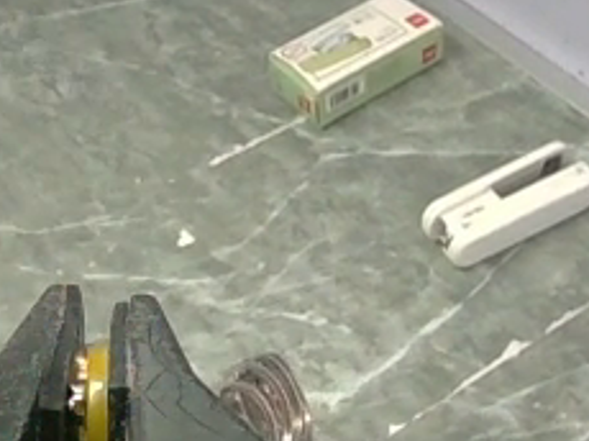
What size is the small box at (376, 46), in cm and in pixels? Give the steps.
True size ≈ 11.8 cm
Edge pixels: (284, 96), (434, 16)
Apparent size = sqrt((434 - 284)^2 + (96 - 16)^2) = 170 px
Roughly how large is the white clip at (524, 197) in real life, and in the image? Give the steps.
True size ≈ 10.3 cm
Edge pixels: (438, 241), (587, 166)
Apparent size = sqrt((587 - 438)^2 + (241 - 166)^2) = 167 px
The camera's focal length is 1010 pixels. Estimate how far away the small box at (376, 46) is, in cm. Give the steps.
Distance from the camera = focal length * true size / apparent size = 1010 * 11.8 / 170 = 70.1 cm
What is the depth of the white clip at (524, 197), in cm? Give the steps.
Distance from the camera = focal length * true size / apparent size = 1010 * 10.3 / 167 = 62.3 cm
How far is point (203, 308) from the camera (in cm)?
60.8
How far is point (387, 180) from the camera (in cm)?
65.3
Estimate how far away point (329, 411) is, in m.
0.550
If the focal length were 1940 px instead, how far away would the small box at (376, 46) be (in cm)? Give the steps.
Distance from the camera = focal length * true size / apparent size = 1940 * 11.8 / 170 = 134.7 cm
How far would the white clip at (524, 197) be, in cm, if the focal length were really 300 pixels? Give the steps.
Distance from the camera = focal length * true size / apparent size = 300 * 10.3 / 167 = 18.5 cm
